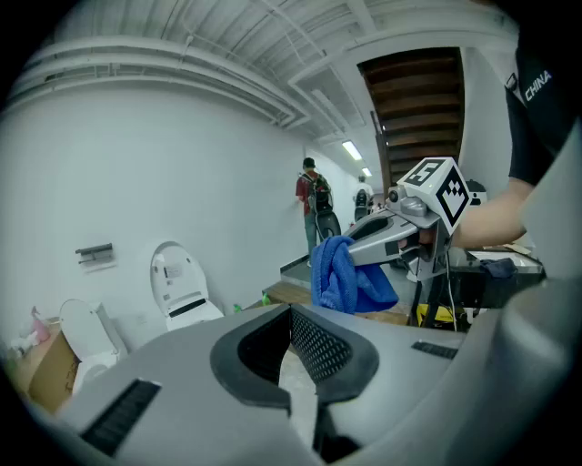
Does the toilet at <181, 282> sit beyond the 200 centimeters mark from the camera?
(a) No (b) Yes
(a)
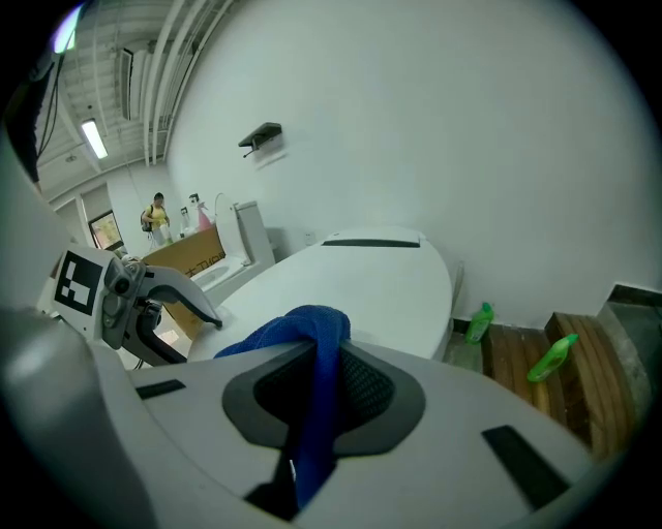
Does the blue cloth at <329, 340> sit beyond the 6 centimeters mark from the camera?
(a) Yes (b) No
(a)
